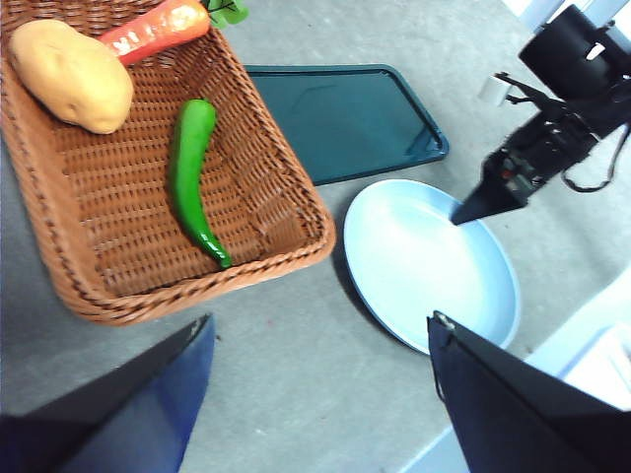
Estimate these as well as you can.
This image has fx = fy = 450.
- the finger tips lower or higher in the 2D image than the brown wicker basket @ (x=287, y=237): lower
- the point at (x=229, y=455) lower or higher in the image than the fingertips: lower
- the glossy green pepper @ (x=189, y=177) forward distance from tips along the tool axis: 236 mm
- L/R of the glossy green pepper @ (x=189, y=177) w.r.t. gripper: left
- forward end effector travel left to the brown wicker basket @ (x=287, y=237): 231 mm
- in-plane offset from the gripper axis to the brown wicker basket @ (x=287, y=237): left: 29 mm, down: 59 mm
